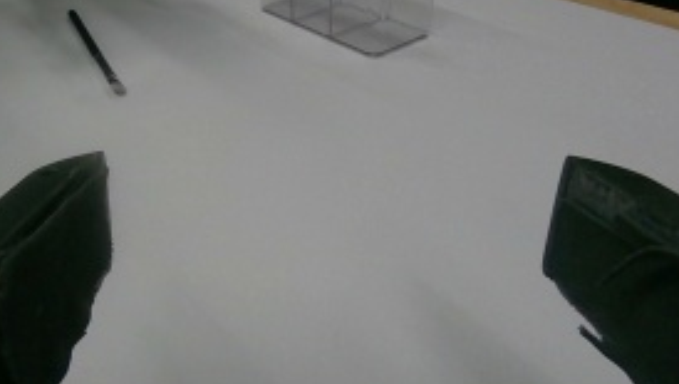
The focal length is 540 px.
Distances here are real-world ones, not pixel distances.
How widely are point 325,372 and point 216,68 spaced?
0.742 ft

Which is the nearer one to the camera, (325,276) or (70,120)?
(325,276)

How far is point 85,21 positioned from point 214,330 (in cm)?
32.1

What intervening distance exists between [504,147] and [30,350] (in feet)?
0.813

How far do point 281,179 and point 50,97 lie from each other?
0.164 m

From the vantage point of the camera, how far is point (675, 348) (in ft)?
0.249

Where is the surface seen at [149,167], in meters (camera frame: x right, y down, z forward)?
(-0.094, -0.012, 0.257)

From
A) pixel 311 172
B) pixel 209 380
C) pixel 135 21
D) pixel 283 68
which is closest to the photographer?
pixel 209 380

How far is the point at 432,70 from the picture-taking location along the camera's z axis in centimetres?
34.2

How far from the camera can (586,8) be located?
425 millimetres

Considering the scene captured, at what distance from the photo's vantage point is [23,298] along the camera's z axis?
0.062 m

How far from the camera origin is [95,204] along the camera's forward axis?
79 millimetres

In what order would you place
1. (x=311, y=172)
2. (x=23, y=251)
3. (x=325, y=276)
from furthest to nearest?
(x=311, y=172) > (x=325, y=276) > (x=23, y=251)

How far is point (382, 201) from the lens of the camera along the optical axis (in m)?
0.242

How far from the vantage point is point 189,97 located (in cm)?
30.8

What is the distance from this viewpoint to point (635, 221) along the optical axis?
0.265 ft

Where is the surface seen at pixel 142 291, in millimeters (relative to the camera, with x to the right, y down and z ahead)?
(-74, 37, 198)

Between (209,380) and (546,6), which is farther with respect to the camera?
(546,6)

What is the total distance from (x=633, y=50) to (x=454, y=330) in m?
0.271

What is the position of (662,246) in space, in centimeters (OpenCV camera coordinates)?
(4.2, 0.7, 7.7)

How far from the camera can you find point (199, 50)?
358mm

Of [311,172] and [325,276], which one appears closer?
[325,276]
